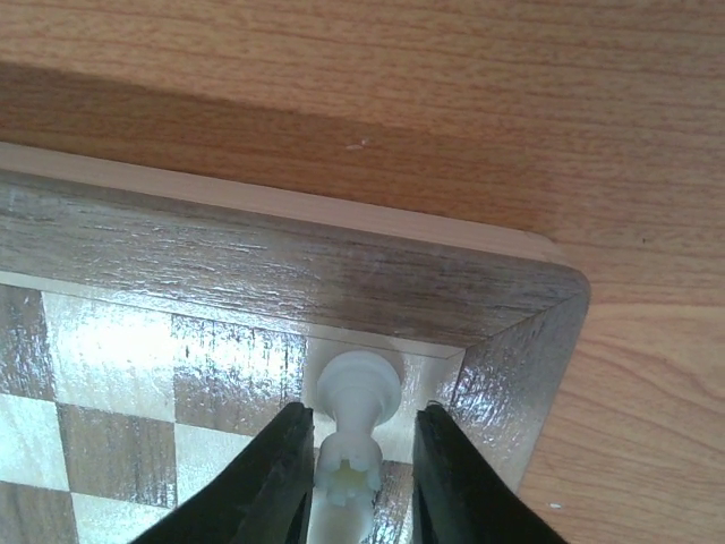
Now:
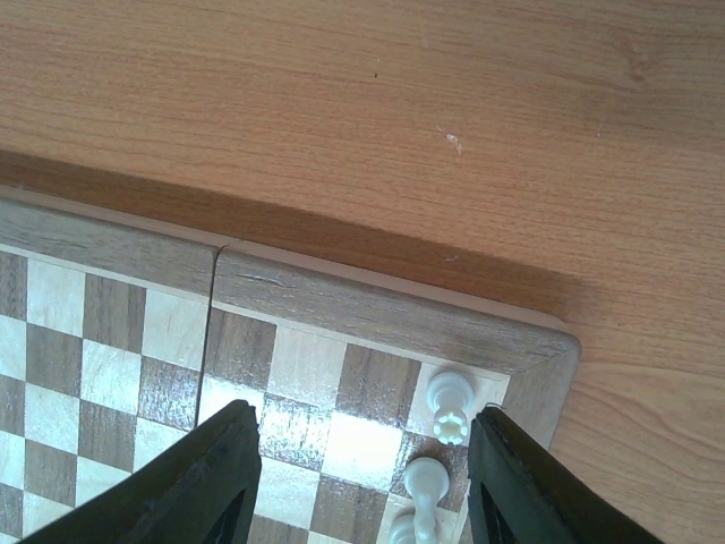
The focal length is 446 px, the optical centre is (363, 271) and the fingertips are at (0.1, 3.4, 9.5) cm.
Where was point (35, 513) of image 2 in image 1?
out of view
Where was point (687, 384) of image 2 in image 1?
out of view
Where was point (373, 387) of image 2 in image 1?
[230, 385]
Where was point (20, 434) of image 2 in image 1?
out of view
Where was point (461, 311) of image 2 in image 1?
[370, 241]
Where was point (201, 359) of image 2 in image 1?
out of view
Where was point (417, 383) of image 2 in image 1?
[303, 373]
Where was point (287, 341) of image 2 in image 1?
[66, 319]
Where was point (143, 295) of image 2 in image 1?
out of view
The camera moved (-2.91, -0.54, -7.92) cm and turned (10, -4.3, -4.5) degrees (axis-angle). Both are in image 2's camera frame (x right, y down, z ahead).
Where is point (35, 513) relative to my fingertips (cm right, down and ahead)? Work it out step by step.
In image 1: out of view, so can't triangulate
Estimated depth ≈ 22.4 cm
Right of the camera ≈ -16.7 cm
Down from the camera ≈ 12.4 cm
Offset = (right, down, depth) − fingertips = (-16.7, 12.4, 22.4) − (0.1, 3.4, 9.5) = (-16.8, 9.0, 12.9) cm
Is that point where the fingertips would close? no
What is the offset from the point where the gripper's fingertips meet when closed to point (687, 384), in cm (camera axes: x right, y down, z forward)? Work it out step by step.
In image 1: out of view, so can't triangulate
Estimated depth ≈ 17.9 cm
Right of the camera ≈ 13.2 cm
Down from the camera ≈ 4.6 cm
Offset = (right, down, depth) − fingertips = (13.2, 4.6, 17.9) − (0.1, 3.4, 9.5) = (13.1, 1.2, 8.4) cm
Is that point where the fingertips would close? no
